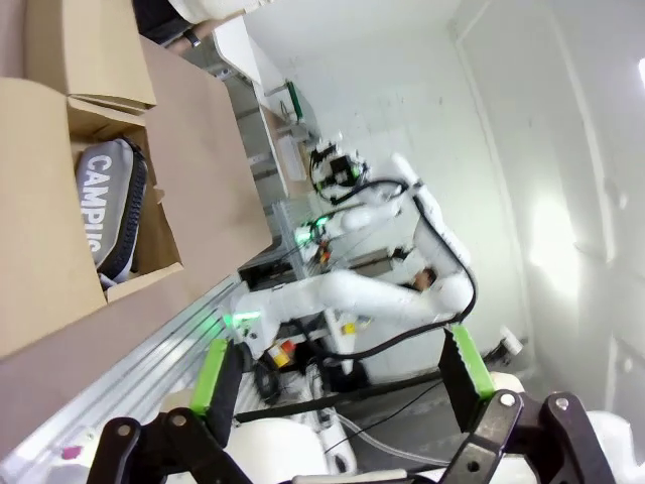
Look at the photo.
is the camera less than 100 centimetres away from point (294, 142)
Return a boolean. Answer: false
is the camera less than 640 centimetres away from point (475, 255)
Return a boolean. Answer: true
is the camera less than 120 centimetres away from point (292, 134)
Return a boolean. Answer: false
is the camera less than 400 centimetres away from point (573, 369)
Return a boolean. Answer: true
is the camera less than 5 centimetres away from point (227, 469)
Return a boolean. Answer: false
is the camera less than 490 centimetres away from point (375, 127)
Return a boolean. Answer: true
